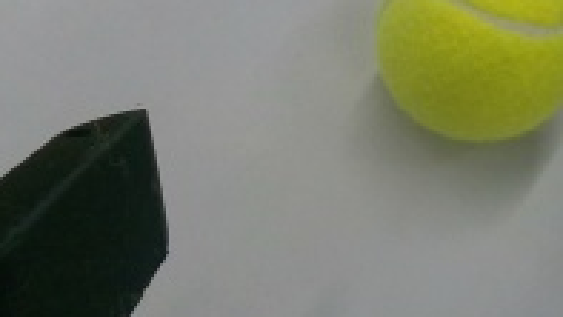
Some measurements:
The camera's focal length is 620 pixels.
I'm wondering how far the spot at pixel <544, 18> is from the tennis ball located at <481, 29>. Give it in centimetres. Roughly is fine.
Around 2 centimetres, point to point.
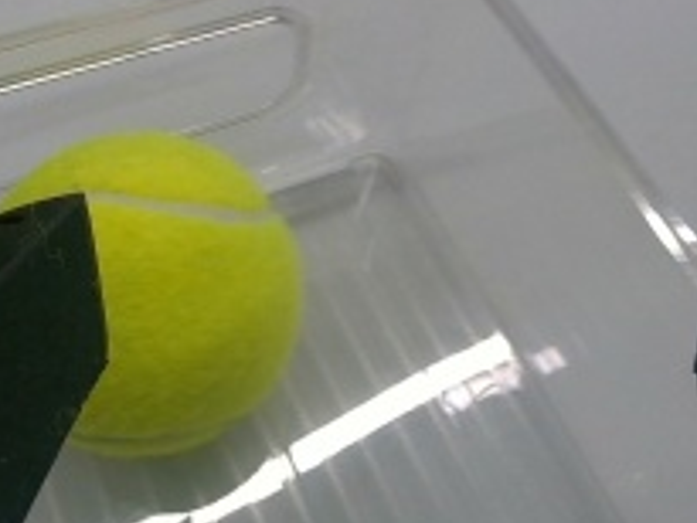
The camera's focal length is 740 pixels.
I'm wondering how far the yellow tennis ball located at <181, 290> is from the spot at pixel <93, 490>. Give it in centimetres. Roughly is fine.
Around 6 centimetres, point to point.
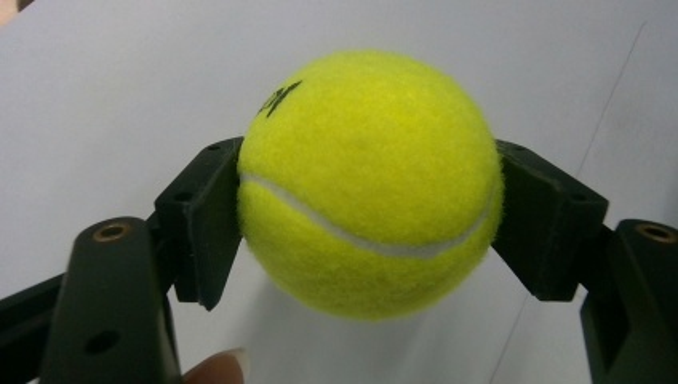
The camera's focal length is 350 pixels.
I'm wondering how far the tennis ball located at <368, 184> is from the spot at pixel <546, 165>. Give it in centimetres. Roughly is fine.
Around 5 centimetres, point to point.
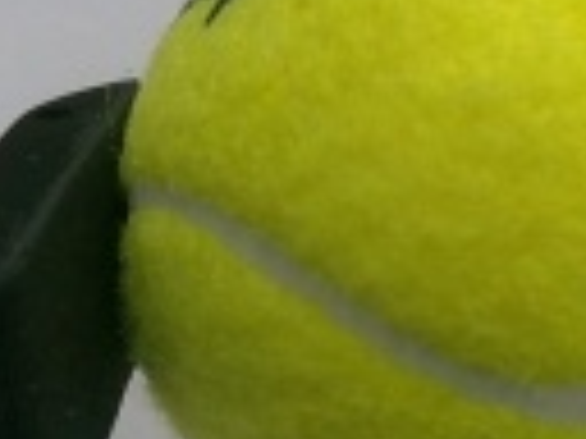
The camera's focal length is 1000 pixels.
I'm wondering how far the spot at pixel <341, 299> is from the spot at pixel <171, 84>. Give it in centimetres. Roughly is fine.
Around 3 centimetres, point to point.
